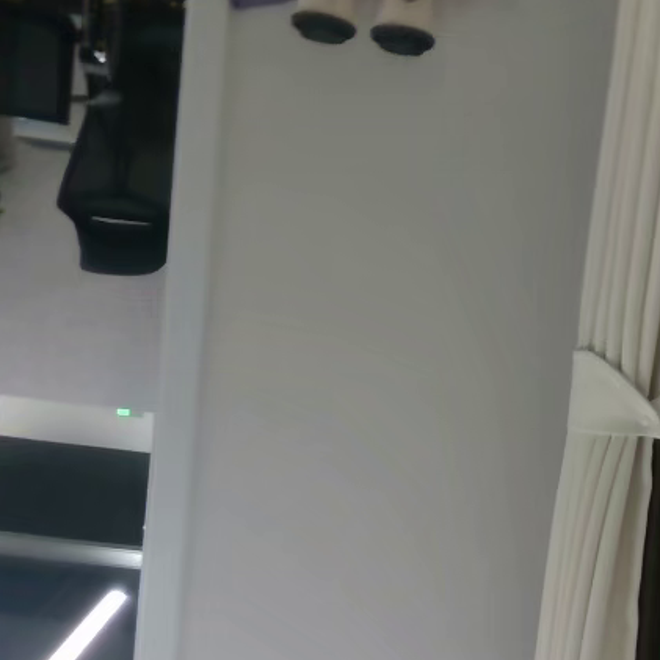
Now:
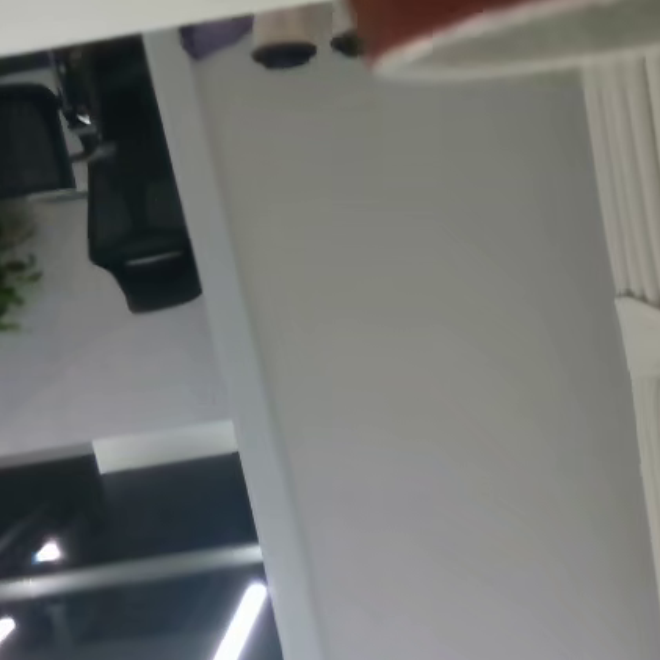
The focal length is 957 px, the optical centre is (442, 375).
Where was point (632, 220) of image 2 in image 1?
[612, 278]
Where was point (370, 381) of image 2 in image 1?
[310, 371]
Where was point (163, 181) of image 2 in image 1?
[156, 149]
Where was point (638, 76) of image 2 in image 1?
[656, 141]
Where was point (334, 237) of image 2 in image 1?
[317, 221]
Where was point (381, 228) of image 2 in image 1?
[366, 225]
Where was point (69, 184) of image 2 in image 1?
[63, 119]
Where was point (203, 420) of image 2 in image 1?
[117, 402]
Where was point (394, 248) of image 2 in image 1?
[372, 248]
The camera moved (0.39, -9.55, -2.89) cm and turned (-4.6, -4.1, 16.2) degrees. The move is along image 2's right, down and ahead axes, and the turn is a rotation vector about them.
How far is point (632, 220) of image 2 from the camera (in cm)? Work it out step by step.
Match in image 1: (612, 278)
Lens distortion: small
With the camera's turn undone = (612, 278) rotated by (4.6, 4.1, -16.2) degrees = (640, 144)
Parallax in y = 144 - 220 = -76 px
Pixels from centre = 144 - 375 = -231 px
Depth = (focal length · move down - pixels from centre · move ahead) / parallax = (957 · (-9.55) - (-231) · (-2.89)) / (-76) = (-9139.35 - 667.59) / (-76) = -9806.94 / (-76) = 129.0 cm
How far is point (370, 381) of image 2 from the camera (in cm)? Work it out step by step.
Match in image 1: (310, 371)
Lens distortion: small
With the camera's turn undone = (310, 371) rotated by (4.6, 4.1, -16.2) degrees = (371, 323)
Parallax in y = 323 - 381 = -58 px
Pixels from centre = 323 - 375 = -52 px
Depth = (focal length · move down - pixels from centre · move ahead) / parallax = (957 · (-9.55) - (-52) · (-2.89)) / (-58) = (-9139.35 - 150.28) / (-58) = -9289.63 / (-58) = 160.2 cm
